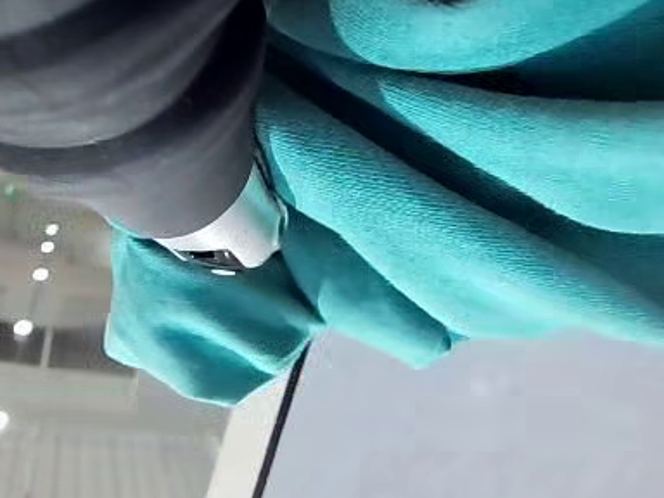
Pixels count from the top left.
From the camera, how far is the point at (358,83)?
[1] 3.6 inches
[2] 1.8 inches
1
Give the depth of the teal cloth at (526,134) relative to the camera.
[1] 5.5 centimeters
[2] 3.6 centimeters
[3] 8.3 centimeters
3
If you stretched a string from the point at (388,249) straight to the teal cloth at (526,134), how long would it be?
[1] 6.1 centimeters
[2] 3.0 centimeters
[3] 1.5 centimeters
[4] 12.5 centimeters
2
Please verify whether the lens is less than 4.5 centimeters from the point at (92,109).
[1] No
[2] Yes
1
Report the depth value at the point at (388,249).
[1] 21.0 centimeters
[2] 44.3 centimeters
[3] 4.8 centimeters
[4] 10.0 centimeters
4
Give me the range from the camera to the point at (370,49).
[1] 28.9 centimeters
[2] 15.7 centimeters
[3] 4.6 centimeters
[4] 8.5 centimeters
4
